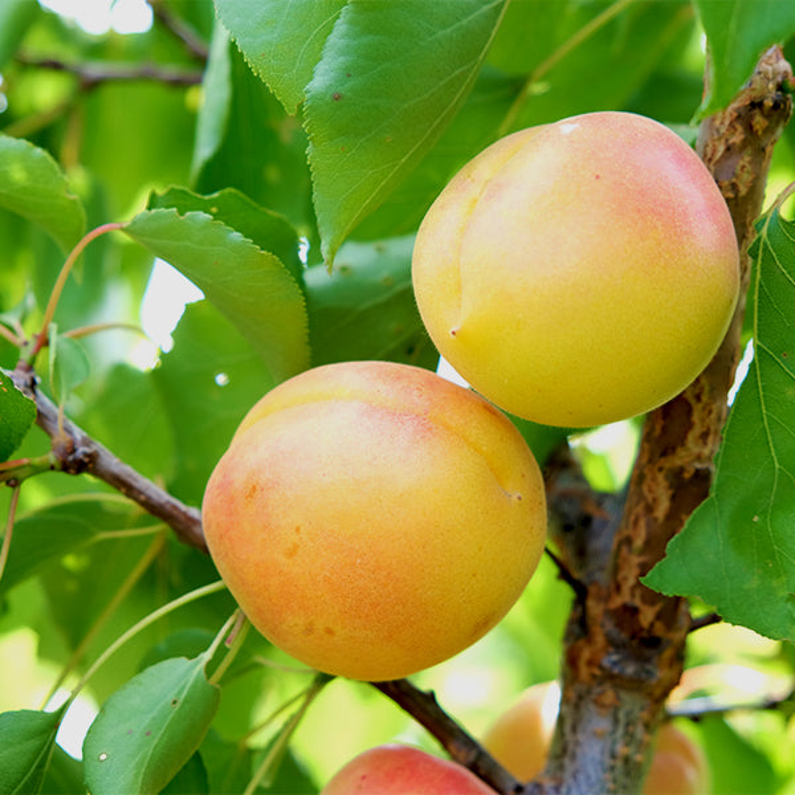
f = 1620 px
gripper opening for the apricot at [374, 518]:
1.8 in
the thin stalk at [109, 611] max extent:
1.5 in
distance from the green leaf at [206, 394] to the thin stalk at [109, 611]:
1.7 in
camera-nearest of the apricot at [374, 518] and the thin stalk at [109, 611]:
The apricot
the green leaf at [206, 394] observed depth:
11.2 in
